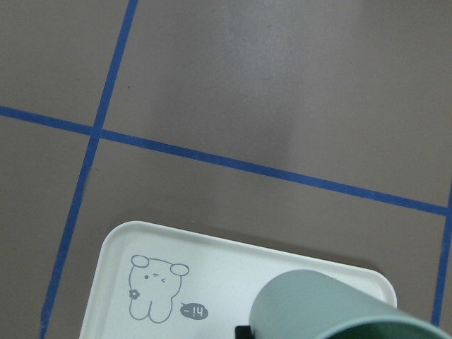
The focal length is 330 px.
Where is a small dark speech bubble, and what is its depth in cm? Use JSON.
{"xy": [193, 311], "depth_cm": 33.3}
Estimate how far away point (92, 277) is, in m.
0.333
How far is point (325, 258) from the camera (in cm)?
35.0
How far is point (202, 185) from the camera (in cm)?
34.9
